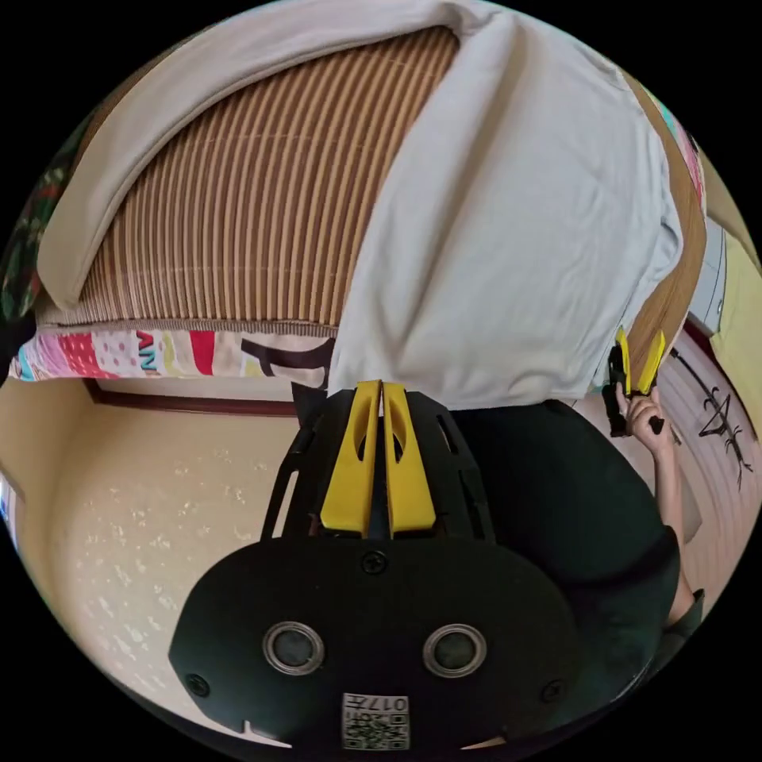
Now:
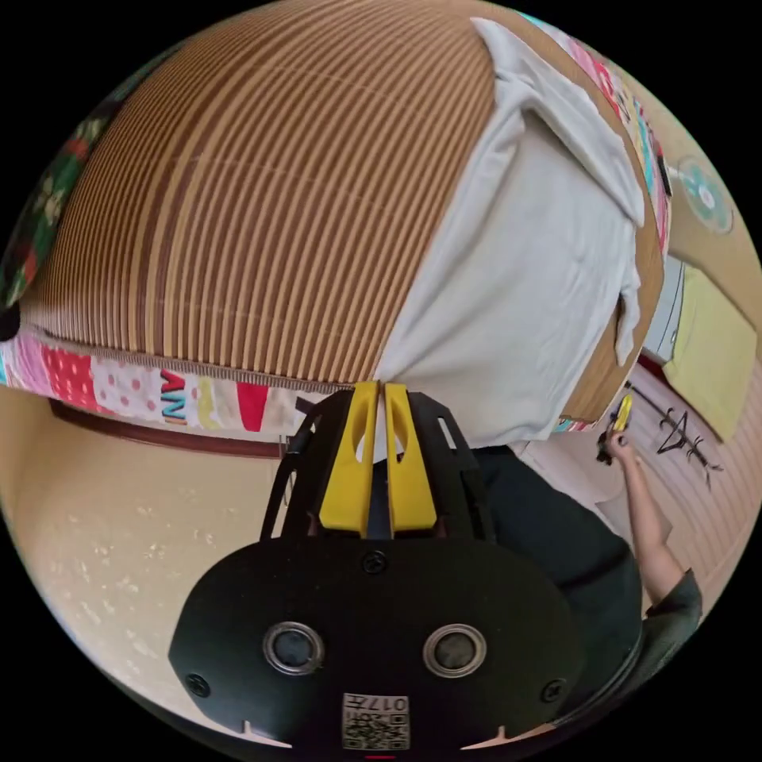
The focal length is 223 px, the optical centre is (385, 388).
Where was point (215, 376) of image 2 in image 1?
[172, 327]
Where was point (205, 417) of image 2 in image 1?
[169, 366]
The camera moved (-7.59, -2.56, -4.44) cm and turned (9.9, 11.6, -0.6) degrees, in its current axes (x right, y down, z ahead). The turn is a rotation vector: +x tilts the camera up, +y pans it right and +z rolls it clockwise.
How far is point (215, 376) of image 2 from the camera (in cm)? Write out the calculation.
In image 1: (172, 327)
Lens distortion: too large to triangulate
Estimated depth ≈ 14.7 cm
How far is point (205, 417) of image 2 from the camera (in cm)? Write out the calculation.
In image 1: (169, 366)
Lens distortion: too large to triangulate
Estimated depth ≈ 15.2 cm
